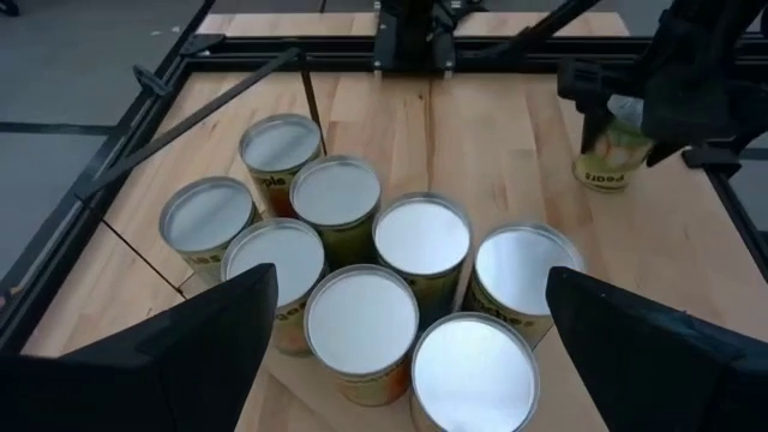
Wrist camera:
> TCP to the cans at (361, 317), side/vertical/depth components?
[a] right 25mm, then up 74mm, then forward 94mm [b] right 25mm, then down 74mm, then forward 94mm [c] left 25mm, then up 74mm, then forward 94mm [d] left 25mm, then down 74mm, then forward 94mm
d
